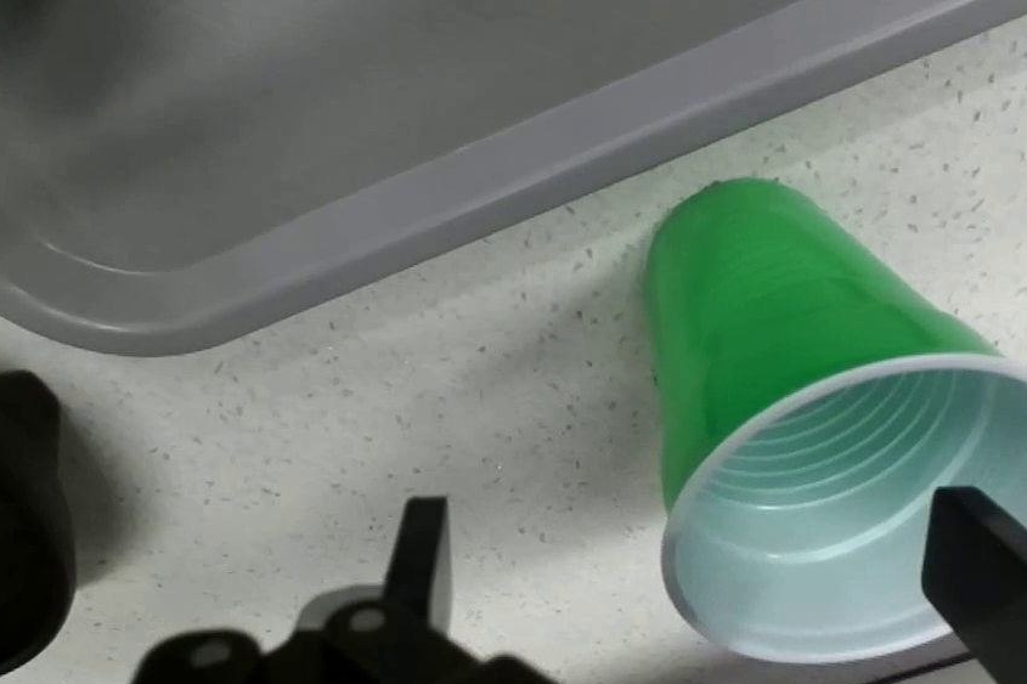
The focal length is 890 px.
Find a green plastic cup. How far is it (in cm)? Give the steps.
Position in the image: (830, 329)
Edge pixels: (687, 619), (927, 302)
Apparent size = sqrt((927 - 687)**2 + (619 - 302)**2) = 398 px
Actual size ~ 8.7 cm
Depth = focal length * actual size / apparent size = 890 * 8.7 / 398 = 19.5 cm
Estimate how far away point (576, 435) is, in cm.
32.3
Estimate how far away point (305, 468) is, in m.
0.32
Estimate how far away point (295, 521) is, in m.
0.34
